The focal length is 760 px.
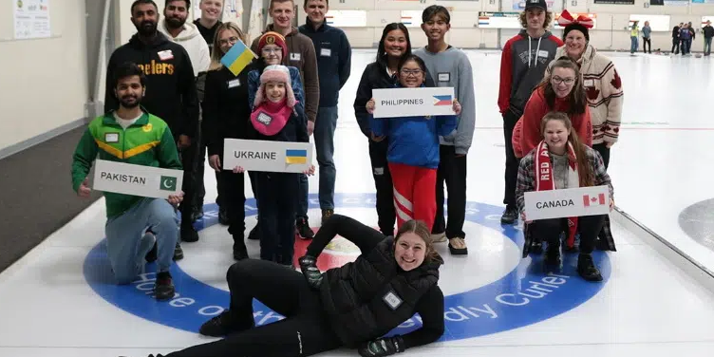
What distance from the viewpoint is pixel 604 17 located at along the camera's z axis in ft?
115

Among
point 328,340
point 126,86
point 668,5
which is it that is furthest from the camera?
point 668,5

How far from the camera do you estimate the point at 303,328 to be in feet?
10.2

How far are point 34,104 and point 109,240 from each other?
5.10 metres

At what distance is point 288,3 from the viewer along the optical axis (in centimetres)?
485

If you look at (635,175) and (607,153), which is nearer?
(607,153)

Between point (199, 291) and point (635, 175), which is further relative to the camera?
point (635, 175)

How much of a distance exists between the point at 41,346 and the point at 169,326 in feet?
1.79

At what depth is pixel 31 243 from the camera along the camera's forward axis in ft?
15.7

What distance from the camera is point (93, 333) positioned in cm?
343

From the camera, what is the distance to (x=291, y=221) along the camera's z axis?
4248 millimetres

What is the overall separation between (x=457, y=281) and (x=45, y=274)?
2.31 m

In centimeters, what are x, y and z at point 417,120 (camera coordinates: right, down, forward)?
(35, -34, 444)

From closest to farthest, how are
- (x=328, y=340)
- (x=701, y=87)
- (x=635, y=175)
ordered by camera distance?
(x=328, y=340) → (x=635, y=175) → (x=701, y=87)

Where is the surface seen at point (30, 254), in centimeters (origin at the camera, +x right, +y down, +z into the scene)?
(-197, 46, 460)

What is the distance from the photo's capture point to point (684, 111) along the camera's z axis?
12168mm

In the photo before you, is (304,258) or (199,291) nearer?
(304,258)

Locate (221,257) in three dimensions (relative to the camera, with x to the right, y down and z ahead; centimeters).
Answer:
(-83, 48, 463)

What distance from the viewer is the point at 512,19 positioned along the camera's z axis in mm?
34750

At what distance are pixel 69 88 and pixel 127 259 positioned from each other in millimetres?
6306

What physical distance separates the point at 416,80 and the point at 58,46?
639 cm

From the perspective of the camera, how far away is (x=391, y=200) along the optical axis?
4718mm

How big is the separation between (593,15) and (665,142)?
91.4 ft
